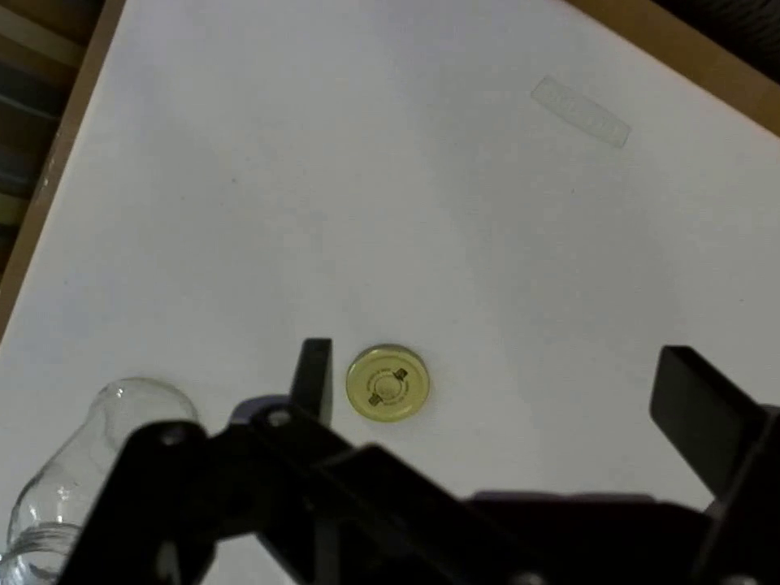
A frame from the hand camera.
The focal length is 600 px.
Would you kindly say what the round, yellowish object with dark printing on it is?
It looks like a jar lid.

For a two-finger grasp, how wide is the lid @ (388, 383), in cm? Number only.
6.6

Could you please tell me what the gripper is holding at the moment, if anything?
The gripper isn't holding anything.

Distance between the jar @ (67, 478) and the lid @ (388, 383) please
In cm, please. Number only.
22.4

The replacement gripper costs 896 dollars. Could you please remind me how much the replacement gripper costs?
896 dollars

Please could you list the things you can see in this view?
I can see a glass jar, a round yellow lid, a clear strip or label, a white tabletop and the black gripper.

